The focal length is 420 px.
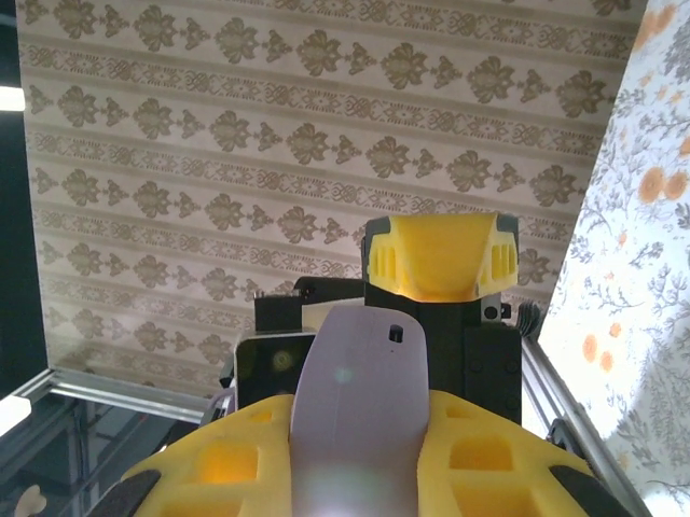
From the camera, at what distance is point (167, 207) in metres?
0.77

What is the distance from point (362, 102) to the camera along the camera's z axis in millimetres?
677

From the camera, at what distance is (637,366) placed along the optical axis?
0.42m

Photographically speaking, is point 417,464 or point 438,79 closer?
point 417,464

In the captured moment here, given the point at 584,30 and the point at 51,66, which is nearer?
the point at 584,30

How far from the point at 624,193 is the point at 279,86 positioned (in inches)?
20.49

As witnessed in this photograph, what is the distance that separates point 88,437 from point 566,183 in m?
4.16

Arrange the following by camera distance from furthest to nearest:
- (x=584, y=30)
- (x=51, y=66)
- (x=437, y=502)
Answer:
(x=51, y=66) > (x=584, y=30) > (x=437, y=502)

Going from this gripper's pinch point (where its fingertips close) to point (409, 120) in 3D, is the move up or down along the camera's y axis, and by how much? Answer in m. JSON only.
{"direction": "up", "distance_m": 0.258}

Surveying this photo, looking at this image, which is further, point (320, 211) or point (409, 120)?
point (320, 211)

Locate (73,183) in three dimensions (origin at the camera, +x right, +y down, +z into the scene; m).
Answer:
(-0.509, -0.138, 0.773)

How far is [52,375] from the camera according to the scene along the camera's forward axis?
89.8 centimetres

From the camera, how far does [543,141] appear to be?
66.2cm

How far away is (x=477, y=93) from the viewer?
653 mm

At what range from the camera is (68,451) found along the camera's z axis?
10.988ft

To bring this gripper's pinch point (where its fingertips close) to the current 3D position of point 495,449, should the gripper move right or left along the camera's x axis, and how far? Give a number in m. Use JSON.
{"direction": "right", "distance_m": 0.024}

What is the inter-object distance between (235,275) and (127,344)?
0.967 ft

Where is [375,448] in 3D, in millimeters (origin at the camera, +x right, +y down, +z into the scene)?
(5, 34, 75)

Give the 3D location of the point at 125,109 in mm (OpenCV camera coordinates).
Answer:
(-385, -258, 722)

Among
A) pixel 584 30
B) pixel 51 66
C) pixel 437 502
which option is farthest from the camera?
pixel 51 66

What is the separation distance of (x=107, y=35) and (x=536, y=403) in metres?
0.91

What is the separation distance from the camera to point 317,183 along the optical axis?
28.47 inches

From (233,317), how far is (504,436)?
0.79 m

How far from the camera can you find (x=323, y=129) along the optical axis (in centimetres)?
69.6

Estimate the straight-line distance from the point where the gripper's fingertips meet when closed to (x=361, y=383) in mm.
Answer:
16

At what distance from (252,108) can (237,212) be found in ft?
0.59

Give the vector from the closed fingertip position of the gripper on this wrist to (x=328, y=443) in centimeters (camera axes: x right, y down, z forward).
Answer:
(-0.5, -0.2, -1.8)
